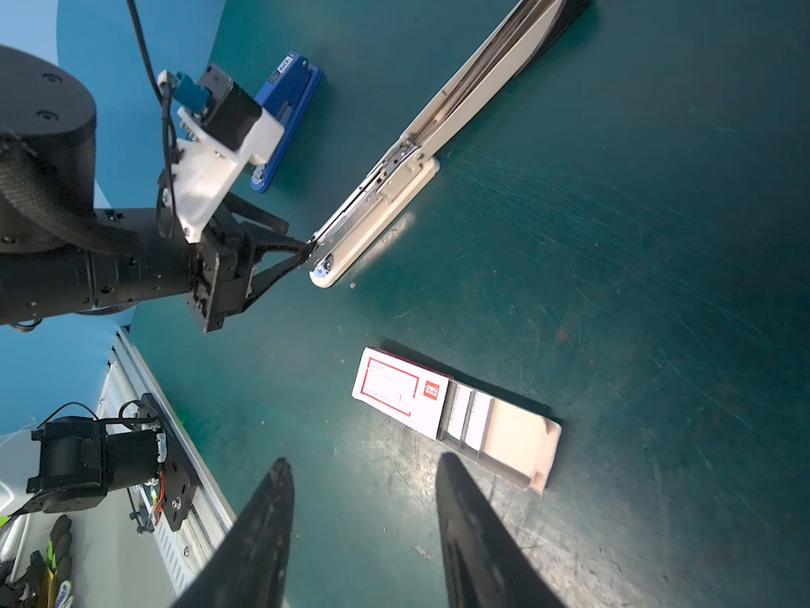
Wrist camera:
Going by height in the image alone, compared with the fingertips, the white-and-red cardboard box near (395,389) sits higher.
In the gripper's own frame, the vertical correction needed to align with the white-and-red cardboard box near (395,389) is 8.9 cm down.
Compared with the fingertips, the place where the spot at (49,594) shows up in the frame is lower.
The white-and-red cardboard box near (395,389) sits 15.5 cm from the gripper's fingertips.
